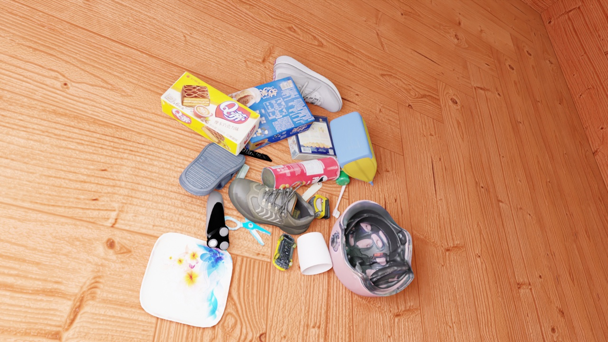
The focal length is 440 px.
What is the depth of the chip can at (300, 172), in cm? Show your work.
Edge pixels: (262, 181), (340, 168)
Physical size across the view ≈ 22.2 cm
Apparent size = sqrt((340 - 262)^2 + (181 - 168)^2) = 79 px
Distance = focal length * physical size / apparent size = 440 * 22.2 / 79 = 123.6 cm
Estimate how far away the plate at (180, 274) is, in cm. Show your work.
Edge pixels: (145, 270), (228, 291)
Physical size across the view ≈ 18.8 cm
Apparent size = sqrt((228 - 145)^2 + (291 - 270)^2) = 86 px
Distance = focal length * physical size / apparent size = 440 * 18.8 / 86 = 96.2 cm
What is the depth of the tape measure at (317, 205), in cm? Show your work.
Edge pixels: (319, 194), (319, 218)
Physical size across the view ≈ 6.8 cm
Apparent size = 218 - 194 = 24 px
Distance = focal length * physical size / apparent size = 440 * 6.8 / 24 = 124.7 cm
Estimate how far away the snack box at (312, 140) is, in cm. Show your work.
Edge pixels: (314, 115), (323, 157)
Physical size across the view ≈ 13.1 cm
Apparent size = sqrt((323 - 314)^2 + (157 - 115)^2) = 43 px
Distance = focal length * physical size / apparent size = 440 * 13.1 / 43 = 134.0 cm
